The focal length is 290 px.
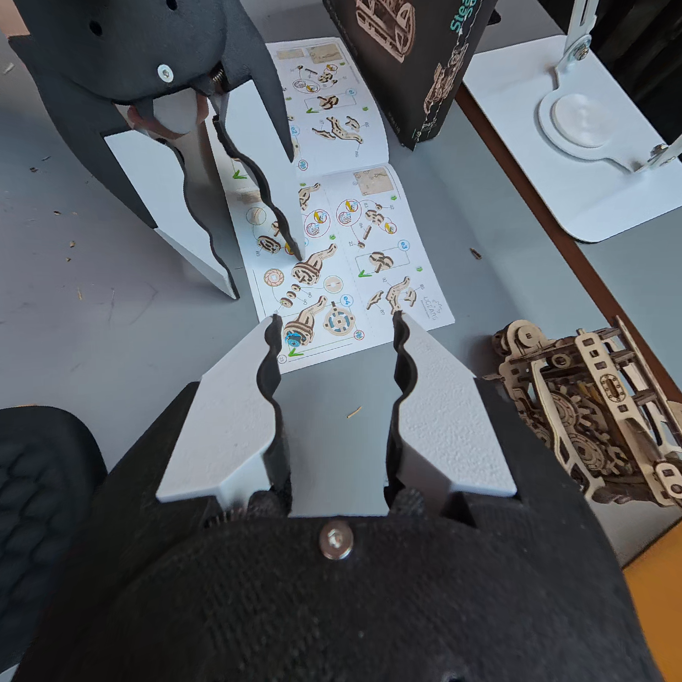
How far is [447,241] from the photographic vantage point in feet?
0.779

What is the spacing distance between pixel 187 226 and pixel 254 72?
82 mm

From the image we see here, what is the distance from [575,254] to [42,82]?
1.143 feet

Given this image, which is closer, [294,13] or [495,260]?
[495,260]

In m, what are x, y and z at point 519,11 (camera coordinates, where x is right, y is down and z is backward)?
(0.200, -0.369, -0.321)

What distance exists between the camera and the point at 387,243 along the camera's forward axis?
22.9cm

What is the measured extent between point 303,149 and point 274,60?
0.116 m

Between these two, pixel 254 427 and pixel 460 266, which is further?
pixel 460 266

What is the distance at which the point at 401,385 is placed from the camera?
0.354 ft

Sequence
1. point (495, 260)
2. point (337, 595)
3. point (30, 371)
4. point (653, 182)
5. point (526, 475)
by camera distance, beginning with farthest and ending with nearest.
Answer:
point (653, 182) → point (495, 260) → point (30, 371) → point (526, 475) → point (337, 595)

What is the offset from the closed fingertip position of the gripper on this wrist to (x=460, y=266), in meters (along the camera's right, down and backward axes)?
(0.099, -0.048, -0.080)

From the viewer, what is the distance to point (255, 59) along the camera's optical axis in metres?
0.138

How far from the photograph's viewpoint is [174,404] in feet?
0.273

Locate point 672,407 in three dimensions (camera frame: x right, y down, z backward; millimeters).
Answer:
(157, 32, -135)

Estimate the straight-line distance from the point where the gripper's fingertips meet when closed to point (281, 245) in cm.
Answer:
9.9

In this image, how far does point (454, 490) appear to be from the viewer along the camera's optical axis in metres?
0.062

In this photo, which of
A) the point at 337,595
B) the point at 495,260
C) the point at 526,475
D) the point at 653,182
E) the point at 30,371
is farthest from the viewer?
the point at 653,182

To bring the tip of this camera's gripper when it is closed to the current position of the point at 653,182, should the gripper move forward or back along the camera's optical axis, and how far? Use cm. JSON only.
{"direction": "forward", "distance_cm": 11.9}

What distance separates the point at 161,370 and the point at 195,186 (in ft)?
0.476

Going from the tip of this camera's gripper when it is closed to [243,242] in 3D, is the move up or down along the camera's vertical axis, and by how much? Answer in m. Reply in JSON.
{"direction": "up", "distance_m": 0.062}

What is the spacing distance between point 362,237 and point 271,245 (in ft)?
0.233

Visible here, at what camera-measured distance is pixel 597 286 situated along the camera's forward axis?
243 millimetres

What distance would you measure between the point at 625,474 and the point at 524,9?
0.481 meters

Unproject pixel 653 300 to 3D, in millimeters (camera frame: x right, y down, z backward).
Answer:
(268, -35, -245)

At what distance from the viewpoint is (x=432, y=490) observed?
0.066m

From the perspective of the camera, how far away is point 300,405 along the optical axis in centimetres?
19.3

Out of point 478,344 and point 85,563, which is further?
point 478,344
